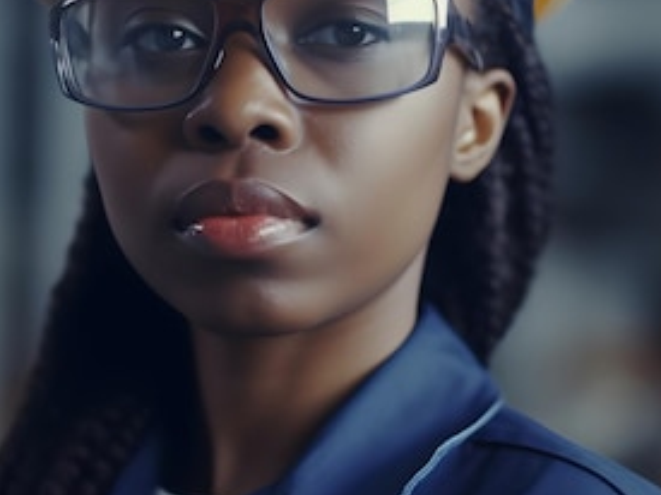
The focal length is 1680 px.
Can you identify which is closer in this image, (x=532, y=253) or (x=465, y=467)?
(x=465, y=467)

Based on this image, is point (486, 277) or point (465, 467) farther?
point (486, 277)

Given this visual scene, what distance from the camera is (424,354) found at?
106 centimetres

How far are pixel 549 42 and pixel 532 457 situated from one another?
11.8 feet

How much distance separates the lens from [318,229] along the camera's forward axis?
38.0 inches

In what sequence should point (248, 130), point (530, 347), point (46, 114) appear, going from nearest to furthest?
1. point (248, 130)
2. point (46, 114)
3. point (530, 347)

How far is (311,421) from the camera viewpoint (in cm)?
106

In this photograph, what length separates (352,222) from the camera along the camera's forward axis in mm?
974

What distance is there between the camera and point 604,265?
24.2ft

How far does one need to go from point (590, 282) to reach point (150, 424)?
6372mm

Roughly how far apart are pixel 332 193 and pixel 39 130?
2892 mm

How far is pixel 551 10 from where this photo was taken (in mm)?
1194

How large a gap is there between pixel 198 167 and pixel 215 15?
3.4 inches

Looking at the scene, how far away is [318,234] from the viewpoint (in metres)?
0.97

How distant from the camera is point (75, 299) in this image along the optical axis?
1.17m

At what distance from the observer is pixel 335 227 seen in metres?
0.97

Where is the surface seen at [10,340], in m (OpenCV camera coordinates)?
(-0.92, 0.27, 4.81)

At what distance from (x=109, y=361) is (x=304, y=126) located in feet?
1.02

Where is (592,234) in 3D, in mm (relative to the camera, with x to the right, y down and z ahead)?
(1148, -58, 7384)

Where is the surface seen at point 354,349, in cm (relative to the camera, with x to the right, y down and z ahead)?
(2, 7, 107)

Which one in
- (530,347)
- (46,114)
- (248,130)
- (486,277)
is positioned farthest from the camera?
(530,347)

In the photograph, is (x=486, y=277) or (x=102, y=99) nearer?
(x=102, y=99)

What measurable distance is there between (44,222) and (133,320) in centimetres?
258
